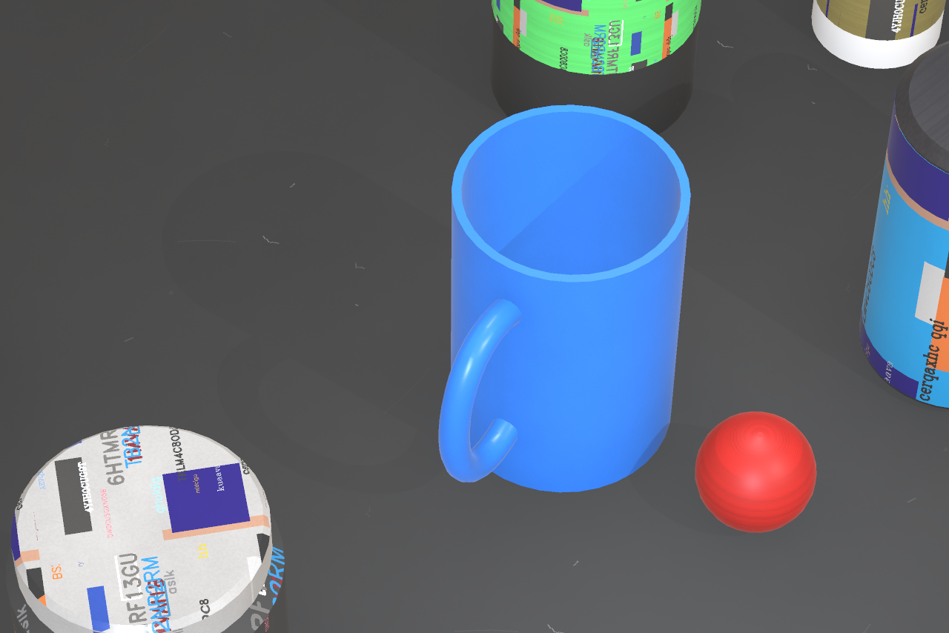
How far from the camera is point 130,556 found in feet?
3.031

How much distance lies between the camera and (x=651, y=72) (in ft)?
3.805

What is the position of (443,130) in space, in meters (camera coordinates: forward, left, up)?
(1.190, 0.011, 0.068)

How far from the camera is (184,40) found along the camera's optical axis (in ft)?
3.997

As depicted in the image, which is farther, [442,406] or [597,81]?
[597,81]

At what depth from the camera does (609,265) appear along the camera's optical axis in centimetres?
110.0

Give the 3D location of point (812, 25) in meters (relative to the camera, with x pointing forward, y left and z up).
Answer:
(1.225, -0.128, 0.110)

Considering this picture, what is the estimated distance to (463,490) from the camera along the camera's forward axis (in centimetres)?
108.4

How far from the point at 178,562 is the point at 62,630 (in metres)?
0.038

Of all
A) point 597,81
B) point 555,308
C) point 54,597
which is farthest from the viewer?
point 597,81

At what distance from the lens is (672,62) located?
116.4cm

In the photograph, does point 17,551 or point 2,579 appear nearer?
point 17,551

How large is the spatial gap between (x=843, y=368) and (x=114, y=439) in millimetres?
288

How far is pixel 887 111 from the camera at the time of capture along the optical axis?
3.930ft

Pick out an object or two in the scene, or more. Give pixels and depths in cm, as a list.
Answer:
- mug (558, 333): 102.0 cm

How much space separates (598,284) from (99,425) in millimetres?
198

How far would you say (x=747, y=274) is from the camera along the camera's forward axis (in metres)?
1.146

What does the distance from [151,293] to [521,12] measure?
16.4cm
